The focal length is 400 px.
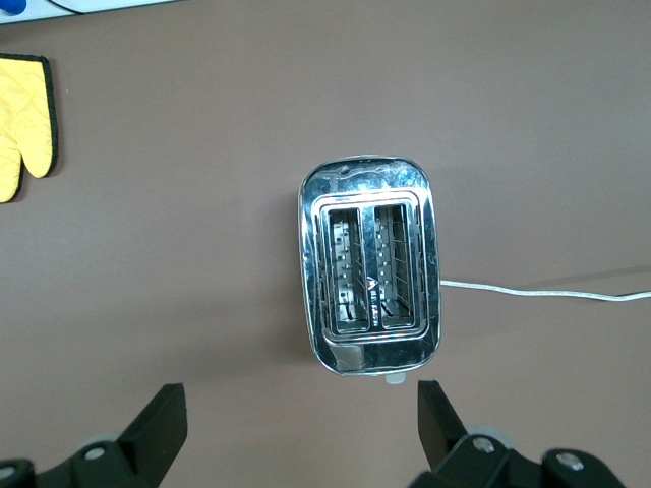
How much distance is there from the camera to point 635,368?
2.059 ft

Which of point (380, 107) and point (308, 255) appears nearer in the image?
point (308, 255)

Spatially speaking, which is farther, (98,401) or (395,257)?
(98,401)

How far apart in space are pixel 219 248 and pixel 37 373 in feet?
1.176

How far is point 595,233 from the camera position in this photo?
61.9 cm

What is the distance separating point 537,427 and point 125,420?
66.6 cm

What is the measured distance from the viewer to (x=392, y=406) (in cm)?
63.0

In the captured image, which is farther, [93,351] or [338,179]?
[93,351]

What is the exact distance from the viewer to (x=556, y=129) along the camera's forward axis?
613mm

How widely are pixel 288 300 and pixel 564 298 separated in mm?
439

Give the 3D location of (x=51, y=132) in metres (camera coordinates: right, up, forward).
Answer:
(-0.426, 0.174, 0.601)

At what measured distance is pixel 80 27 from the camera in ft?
1.989

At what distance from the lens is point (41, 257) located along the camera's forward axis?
619 mm

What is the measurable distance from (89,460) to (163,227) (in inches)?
22.02

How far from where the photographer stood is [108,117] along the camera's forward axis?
61.1 cm

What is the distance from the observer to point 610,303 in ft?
2.046

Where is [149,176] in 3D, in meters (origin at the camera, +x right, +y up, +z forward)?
(-0.281, 0.109, 0.615)
